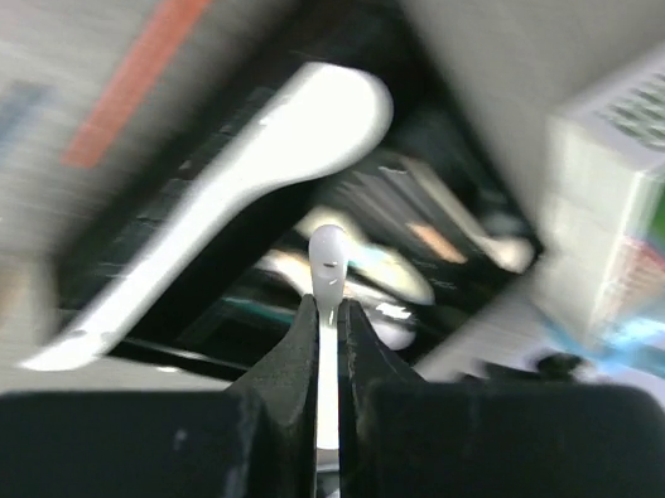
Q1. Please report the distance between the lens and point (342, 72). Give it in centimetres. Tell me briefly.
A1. Depth: 22.2 cm.

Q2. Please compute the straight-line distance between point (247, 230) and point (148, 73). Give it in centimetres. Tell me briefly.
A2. approx 10.6 cm

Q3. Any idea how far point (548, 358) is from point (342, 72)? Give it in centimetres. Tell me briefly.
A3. Best guess: 49.0 cm.

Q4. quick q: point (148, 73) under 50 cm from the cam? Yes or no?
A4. yes

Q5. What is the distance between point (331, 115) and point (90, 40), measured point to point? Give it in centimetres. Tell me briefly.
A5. It comes to 10.7 cm.

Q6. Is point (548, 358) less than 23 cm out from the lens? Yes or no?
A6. no

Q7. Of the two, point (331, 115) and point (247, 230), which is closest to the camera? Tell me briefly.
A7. That's point (331, 115).

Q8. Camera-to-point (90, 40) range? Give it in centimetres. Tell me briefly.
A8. Maybe 20.7 cm.

